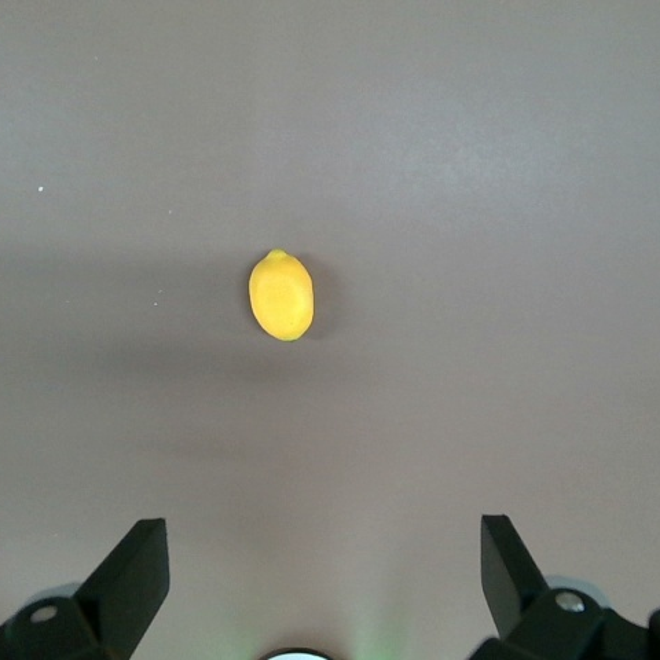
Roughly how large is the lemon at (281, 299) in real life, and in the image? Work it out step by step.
Actual size ≈ 8.9 cm
Opposite edges: (281, 249), (281, 340)
Size in pixels = 340 − 249 = 91 px
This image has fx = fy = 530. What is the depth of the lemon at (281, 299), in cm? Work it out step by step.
Distance from the camera = focal length × actual size ÷ size in pixels = 530 × 8.9 ÷ 91 = 51.8 cm
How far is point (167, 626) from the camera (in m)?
0.661
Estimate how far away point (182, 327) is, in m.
0.568
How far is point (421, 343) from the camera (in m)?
0.573
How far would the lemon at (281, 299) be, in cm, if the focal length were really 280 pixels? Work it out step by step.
Distance from the camera = focal length × actual size ÷ size in pixels = 280 × 8.9 ÷ 91 = 27.4 cm
